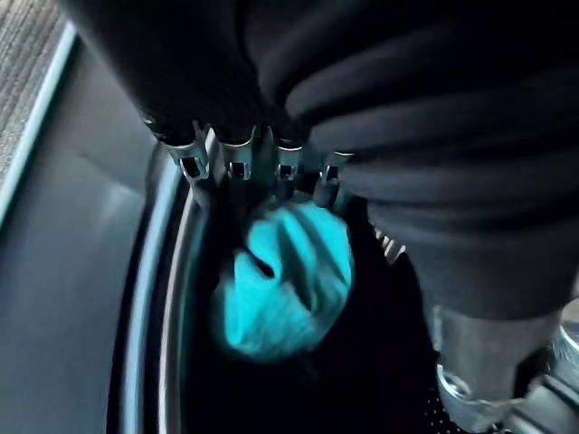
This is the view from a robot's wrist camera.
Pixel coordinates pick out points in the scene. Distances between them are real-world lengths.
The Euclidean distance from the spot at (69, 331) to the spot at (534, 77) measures six inches.
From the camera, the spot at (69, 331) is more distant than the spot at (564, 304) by two inches.
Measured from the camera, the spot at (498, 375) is three inches away.
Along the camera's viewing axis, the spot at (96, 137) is six inches out.
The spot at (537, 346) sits three inches from the camera.
